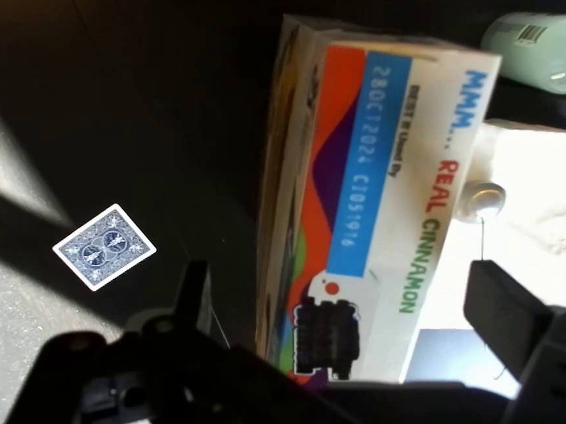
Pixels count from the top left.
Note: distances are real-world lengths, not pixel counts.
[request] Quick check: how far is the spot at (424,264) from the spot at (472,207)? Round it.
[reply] 9 inches
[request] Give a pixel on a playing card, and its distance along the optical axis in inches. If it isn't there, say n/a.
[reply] (105,248), 19 inches
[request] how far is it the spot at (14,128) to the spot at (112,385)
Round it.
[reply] 16 inches
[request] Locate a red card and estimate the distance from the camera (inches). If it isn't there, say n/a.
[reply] n/a
